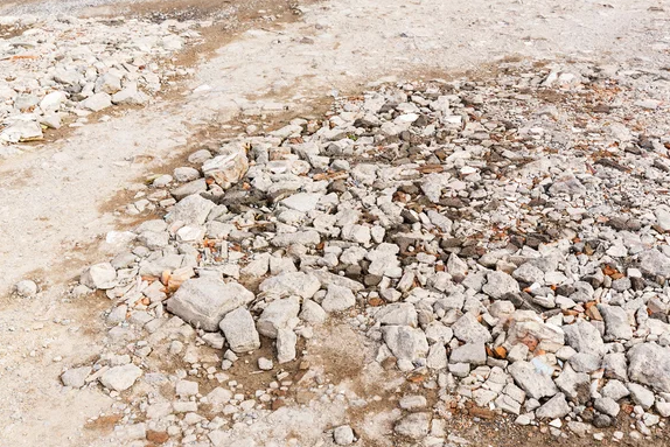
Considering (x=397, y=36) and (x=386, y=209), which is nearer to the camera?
(x=386, y=209)

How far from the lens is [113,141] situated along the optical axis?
7096 mm

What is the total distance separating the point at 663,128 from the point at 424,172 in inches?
114

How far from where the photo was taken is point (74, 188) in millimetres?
6181

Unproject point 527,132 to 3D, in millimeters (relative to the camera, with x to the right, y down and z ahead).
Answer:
(2206, -1046, 6864)

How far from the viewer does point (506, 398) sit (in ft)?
12.2

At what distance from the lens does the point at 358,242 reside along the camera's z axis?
5.17 meters

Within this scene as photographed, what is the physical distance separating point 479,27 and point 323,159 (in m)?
5.42

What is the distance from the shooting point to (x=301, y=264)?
16.1 feet

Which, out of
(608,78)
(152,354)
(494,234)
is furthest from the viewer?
(608,78)

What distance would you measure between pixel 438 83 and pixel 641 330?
5089 mm

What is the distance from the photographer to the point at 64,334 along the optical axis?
14.3 feet

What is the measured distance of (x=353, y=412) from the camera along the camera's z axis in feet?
12.2

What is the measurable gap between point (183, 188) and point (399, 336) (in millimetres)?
2988

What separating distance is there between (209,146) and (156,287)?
2630mm

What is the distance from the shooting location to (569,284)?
456cm

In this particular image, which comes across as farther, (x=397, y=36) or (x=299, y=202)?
(x=397, y=36)

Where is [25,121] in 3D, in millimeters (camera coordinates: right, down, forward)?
(-3791, -1242, 7321)

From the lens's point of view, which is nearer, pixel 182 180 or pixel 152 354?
pixel 152 354

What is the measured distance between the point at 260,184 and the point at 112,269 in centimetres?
173

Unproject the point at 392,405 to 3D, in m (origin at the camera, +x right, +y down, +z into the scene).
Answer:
(0.36, 1.15, 3.76)

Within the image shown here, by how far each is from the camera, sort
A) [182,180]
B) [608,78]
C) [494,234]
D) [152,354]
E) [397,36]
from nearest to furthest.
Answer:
[152,354]
[494,234]
[182,180]
[608,78]
[397,36]

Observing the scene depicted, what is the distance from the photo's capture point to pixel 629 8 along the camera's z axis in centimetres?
1097
